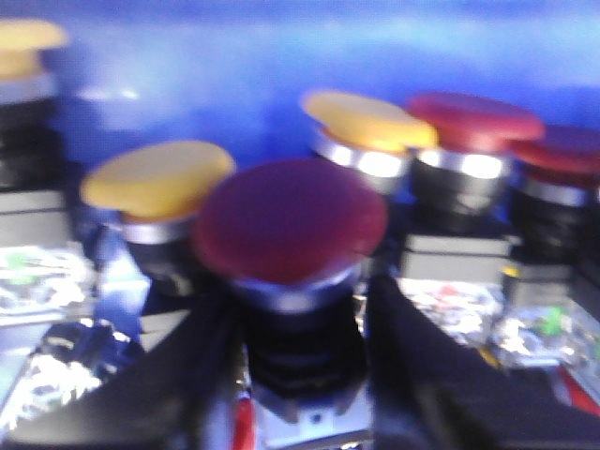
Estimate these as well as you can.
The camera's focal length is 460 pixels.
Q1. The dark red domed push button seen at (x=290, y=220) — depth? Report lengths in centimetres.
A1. Depth: 9.5 cm.

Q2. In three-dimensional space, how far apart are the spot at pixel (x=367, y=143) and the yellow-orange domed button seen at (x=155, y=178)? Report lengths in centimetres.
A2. Looks like 5.7 cm.

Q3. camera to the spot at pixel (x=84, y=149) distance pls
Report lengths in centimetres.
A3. Depth: 14.6 cm.

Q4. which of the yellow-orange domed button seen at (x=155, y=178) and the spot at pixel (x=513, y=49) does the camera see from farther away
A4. The spot at pixel (x=513, y=49) is further.

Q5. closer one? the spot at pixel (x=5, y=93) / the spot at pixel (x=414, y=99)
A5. The spot at pixel (x=5, y=93) is nearer the lens.

